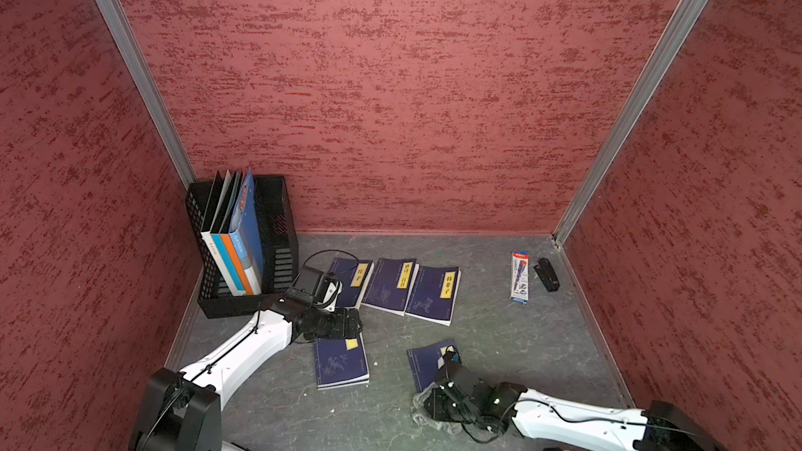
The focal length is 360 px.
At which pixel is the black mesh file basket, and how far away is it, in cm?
(241, 226), 80.7 cm
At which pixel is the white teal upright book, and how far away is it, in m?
(214, 241), 0.816 m
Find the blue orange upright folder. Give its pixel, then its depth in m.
(243, 241), 0.836 m
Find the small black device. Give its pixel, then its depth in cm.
(544, 269), 109.5 cm
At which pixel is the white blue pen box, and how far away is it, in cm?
(519, 288), 108.0 cm
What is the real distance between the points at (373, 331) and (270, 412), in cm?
32.8
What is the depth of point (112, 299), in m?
0.780
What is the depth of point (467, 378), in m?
0.665
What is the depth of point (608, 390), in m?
0.904
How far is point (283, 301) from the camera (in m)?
0.638
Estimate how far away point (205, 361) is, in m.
0.486
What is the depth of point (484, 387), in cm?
67.3
